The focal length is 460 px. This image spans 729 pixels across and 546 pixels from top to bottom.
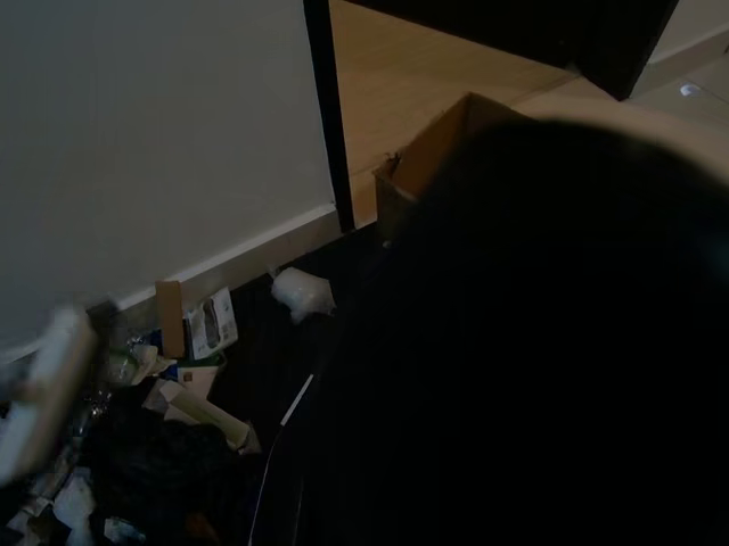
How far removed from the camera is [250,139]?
65.5 cm

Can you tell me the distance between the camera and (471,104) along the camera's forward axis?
92.1 centimetres

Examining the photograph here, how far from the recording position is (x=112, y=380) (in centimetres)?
70.9

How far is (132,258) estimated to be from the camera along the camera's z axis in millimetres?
699

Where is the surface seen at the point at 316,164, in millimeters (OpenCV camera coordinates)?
(-71, -168, 759)

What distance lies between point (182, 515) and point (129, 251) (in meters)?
0.38

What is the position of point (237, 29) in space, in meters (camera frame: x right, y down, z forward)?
(-0.139, -0.273, 0.525)

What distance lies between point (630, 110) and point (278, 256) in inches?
41.28

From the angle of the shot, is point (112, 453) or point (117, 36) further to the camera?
point (112, 453)

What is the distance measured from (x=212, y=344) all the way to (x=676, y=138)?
48.06 inches

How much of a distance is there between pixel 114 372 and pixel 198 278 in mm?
197

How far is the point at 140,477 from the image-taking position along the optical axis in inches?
24.31

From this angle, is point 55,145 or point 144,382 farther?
point 144,382

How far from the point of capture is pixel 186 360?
0.78 m

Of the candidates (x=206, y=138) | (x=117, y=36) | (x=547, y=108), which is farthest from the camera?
(x=547, y=108)

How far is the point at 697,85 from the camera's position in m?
1.29

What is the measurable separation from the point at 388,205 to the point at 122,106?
0.43 metres

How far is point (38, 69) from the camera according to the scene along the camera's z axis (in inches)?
17.84

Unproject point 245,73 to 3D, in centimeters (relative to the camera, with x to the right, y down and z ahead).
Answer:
(-14.2, -24.1, 57.3)

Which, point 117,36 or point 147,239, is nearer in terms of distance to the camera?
point 117,36

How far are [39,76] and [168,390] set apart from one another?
444mm

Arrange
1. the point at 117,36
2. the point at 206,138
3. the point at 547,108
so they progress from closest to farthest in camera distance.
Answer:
the point at 117,36 < the point at 206,138 < the point at 547,108

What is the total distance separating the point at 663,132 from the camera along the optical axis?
3.865 feet
